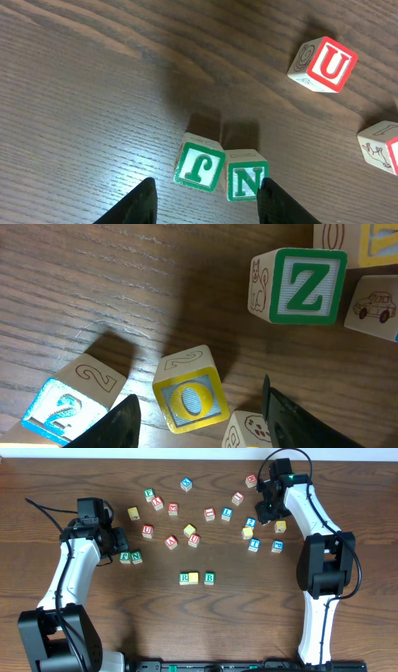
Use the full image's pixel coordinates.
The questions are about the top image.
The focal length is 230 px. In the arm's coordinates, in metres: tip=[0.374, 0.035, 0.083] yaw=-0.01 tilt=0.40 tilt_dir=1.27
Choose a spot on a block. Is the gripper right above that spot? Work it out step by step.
Block: at (397, 146)
Where the gripper would land: (192, 152)
Gap right in the picture ≈ 0.153 m
Gap up in the picture ≈ 0.002 m
Picture right, in the arm's axes = (cos(yaw), sin(yaw)) = (cos(-0.01), sin(-0.01)) = (1.000, -0.010)
Picture up, in the arm's axes = (-sin(yaw), cos(yaw)) = (0.010, 1.000)
Move = gap right × picture right + gap up × picture up = 0.153 × (1.000, -0.010) + 0.002 × (0.010, 1.000) = (0.153, 0.000) m
Goal = tip + move = (0.374, 0.035) + (0.153, 0.000) = (0.527, 0.035) m
Length of the move = √(0.153² + 0.000²) = 0.153 m
Lined up (within 0.02 m)? 0.153 ≥ 0.02, so no
